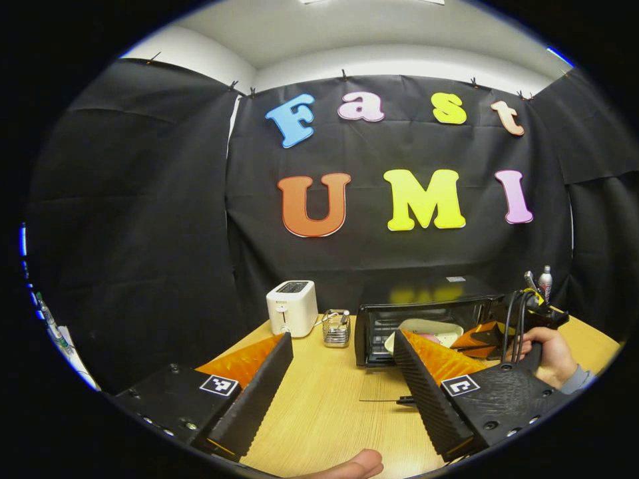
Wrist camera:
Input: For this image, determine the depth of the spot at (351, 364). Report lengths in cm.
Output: 42.2 cm.
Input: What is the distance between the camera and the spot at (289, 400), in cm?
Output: 30.1 cm.
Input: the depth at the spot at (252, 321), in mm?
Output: 922 mm.
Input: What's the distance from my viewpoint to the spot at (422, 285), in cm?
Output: 48.1 cm.
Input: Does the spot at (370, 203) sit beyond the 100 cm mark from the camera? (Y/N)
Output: N.
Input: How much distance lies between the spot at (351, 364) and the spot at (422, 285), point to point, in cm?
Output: 28.7 cm.
